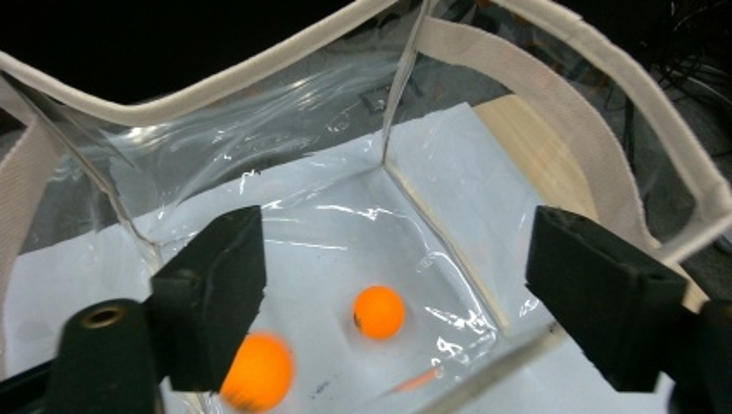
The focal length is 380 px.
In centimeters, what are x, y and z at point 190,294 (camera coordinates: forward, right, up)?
(6.4, -3.0, -1.5)

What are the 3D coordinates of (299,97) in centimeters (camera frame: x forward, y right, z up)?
(21.9, -3.8, 6.4)

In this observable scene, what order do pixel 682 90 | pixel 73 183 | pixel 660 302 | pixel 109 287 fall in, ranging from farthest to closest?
pixel 682 90, pixel 73 183, pixel 109 287, pixel 660 302

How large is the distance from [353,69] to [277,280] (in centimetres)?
18.6

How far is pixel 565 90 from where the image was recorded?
21.1cm

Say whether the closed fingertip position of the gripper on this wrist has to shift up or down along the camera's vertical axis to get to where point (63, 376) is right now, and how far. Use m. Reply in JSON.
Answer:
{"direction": "down", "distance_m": 0.016}

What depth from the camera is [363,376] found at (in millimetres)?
288

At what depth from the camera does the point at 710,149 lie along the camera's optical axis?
1.238 m

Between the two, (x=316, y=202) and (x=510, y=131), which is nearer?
(x=316, y=202)

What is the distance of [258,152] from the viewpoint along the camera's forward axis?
29.4 centimetres

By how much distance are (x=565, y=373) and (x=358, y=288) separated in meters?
0.179

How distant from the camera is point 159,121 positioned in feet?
0.478

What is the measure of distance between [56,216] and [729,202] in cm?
44.2

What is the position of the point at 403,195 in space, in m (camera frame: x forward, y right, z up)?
(0.363, 0.036, 0.010)

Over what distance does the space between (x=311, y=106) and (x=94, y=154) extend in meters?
0.126

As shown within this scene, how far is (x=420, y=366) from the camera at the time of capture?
11.58 inches

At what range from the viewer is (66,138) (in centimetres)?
19.0

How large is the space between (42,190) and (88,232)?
0.558ft

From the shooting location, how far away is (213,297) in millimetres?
67

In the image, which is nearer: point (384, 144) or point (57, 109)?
point (57, 109)

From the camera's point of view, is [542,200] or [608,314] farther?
[542,200]

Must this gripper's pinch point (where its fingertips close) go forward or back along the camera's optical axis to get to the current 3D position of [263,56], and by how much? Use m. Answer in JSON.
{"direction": "forward", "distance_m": 0.041}

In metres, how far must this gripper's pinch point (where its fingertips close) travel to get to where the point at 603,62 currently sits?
0.147

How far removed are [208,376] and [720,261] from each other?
4.743 feet

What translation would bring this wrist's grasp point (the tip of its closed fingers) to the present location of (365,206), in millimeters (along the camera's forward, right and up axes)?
(243, -9, 7)

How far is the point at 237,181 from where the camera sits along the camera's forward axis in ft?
1.165

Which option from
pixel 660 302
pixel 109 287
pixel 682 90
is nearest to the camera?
pixel 660 302
